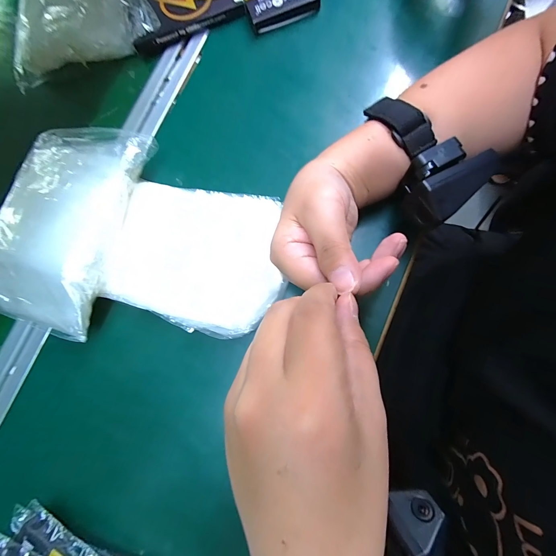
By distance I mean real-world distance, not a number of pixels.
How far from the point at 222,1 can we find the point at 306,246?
335 mm

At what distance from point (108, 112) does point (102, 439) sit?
34.1cm

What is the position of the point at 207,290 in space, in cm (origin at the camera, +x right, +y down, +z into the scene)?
(-6.4, 1.1, 24.6)

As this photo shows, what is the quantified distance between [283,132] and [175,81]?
0.499 feet

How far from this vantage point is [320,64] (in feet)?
0.958

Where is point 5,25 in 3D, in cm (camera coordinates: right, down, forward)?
(-36.8, -34.0, 36.7)

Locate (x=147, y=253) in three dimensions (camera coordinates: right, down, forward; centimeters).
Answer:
(-12.6, -2.4, 26.3)

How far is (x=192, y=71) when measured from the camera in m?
0.317

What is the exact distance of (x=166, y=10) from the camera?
0.312m

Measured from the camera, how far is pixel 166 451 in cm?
24.3

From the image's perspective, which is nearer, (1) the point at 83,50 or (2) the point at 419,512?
(2) the point at 419,512

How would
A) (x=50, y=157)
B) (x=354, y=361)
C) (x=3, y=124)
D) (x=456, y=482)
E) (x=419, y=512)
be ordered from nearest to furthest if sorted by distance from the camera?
(x=354, y=361) → (x=419, y=512) → (x=456, y=482) → (x=50, y=157) → (x=3, y=124)

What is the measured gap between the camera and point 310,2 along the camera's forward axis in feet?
0.971

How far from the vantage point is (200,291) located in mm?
247

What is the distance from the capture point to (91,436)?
0.793 ft

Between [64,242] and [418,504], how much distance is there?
0.320 m

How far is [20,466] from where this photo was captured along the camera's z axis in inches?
9.46

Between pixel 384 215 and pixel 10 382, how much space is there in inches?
15.84

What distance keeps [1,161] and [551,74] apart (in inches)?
34.35

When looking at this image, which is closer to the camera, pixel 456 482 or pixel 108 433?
pixel 456 482

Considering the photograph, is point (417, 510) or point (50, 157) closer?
point (417, 510)

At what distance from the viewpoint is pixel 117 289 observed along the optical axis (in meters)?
0.250

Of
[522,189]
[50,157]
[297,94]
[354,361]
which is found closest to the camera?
[354,361]
